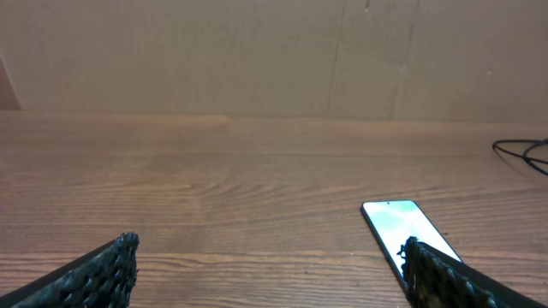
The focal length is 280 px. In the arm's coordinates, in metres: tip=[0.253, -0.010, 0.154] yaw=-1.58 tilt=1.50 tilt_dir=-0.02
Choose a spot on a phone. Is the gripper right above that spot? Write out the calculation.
Phone: at (396, 219)
Spot straight below the gripper: below the picture
Error right in the picture: about 0.160 m
Error up in the picture: about 0.188 m
Picture right, in the arm's axes = (cos(yaw), sin(yaw)) = (cos(-1.58), sin(-1.58)) = (-0.009, -1.000)
Picture up, in the arm's axes = (-sin(yaw), cos(yaw)) = (1.000, -0.009)
Move = error right * picture right + error up * picture up = 0.160 * (-0.009, -1.000) + 0.188 * (1.000, -0.009) = (0.187, -0.162) m
New position = tip + move = (0.253, -0.010) + (0.187, -0.162) = (0.440, -0.172) m
Length of the move = sqrt(0.187^2 + (-0.162)^2) = 0.247 m
Lined up (within 0.02 m)? 0.247 >= 0.02, so no
